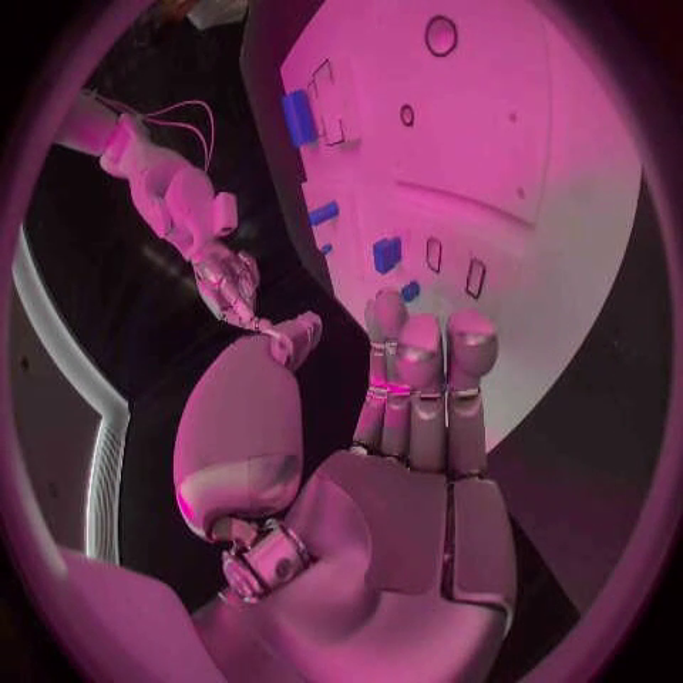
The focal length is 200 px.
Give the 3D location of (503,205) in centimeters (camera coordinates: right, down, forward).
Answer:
(8.6, -5.8, 7.4)

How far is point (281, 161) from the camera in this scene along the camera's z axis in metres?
0.369

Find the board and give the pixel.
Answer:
(541,242)

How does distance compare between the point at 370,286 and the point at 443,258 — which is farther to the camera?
the point at 370,286

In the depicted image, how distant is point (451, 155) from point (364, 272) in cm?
18.8

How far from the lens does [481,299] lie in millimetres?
116

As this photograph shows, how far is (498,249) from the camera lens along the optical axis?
9.0 centimetres

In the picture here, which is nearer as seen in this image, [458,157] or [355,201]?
[458,157]

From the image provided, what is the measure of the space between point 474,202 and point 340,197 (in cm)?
16.4

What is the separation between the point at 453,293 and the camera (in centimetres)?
14.0

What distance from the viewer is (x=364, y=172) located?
17.1 centimetres

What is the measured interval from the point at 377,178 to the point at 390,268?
7.1 cm

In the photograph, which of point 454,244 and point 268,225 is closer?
point 454,244

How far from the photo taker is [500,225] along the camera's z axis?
85 mm

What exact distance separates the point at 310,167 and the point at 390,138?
19.7 centimetres

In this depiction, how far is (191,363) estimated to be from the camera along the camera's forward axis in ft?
3.019

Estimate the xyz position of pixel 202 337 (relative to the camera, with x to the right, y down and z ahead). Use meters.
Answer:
(-0.873, -0.012, 1.030)

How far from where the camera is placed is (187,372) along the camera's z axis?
0.888 m
